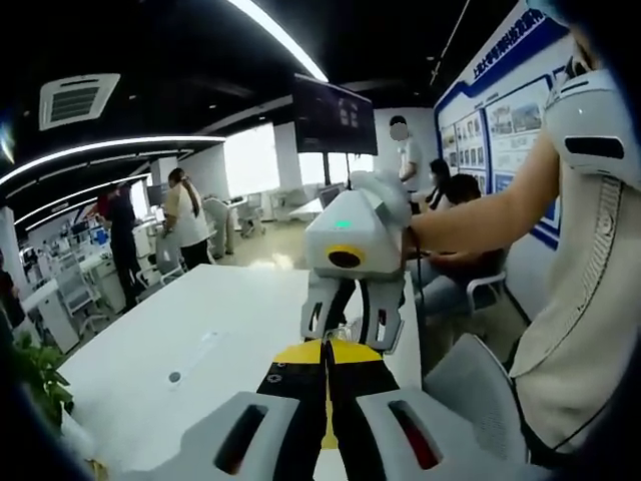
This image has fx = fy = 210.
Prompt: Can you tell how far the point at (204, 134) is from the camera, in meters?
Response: Estimated at 4.181 m.

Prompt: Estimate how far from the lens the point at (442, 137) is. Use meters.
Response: It's 3.415 m away.

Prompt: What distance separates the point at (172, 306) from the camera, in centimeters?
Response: It's 71.9 cm away.

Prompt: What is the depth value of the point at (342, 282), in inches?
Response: It's 7.3 in away.

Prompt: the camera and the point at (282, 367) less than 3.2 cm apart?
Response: No

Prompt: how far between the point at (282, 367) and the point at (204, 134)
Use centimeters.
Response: Approximately 573.0 cm.

